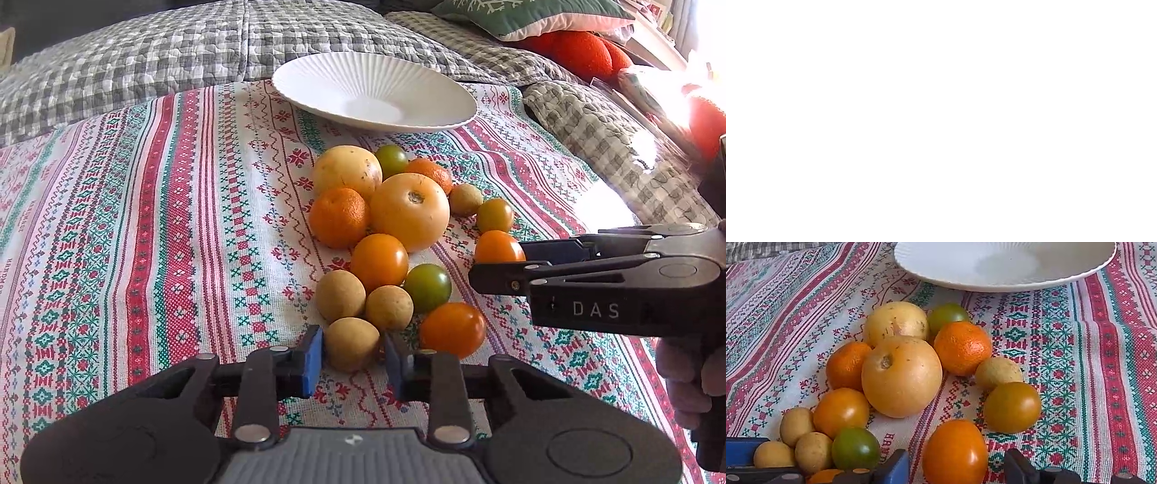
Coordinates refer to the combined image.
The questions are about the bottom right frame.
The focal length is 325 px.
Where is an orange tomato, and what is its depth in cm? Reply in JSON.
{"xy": [956, 455], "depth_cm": 14.8}
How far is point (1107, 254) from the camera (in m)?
0.238
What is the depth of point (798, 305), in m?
0.312
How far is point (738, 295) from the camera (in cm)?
39.8
